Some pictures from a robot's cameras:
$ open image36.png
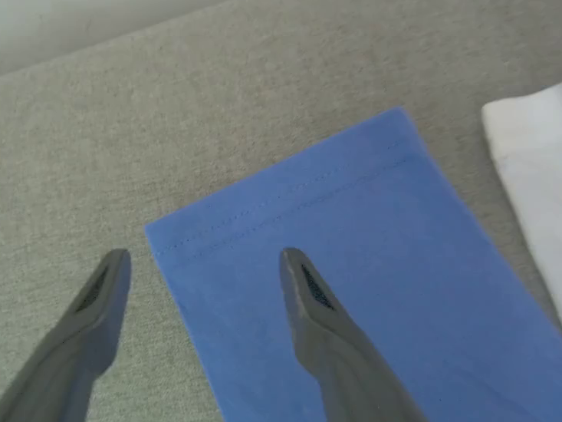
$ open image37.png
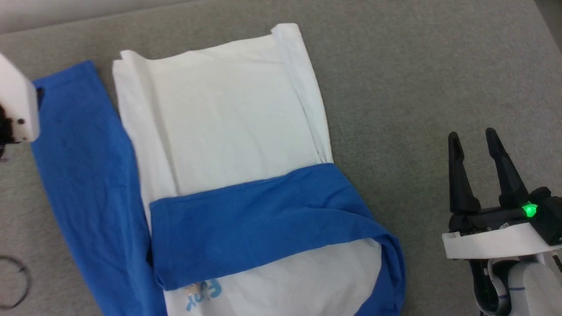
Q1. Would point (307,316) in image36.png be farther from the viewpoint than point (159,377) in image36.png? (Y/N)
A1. N

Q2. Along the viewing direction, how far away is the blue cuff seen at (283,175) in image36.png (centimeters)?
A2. The depth of the blue cuff seen at (283,175) in image36.png is 17.2 centimetres.

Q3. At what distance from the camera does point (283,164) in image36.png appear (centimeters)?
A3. From the look of it, point (283,164) in image36.png is 17.4 centimetres from the camera.

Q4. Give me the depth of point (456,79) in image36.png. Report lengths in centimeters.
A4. The distance from the camera to point (456,79) in image36.png is 19.1 centimetres.

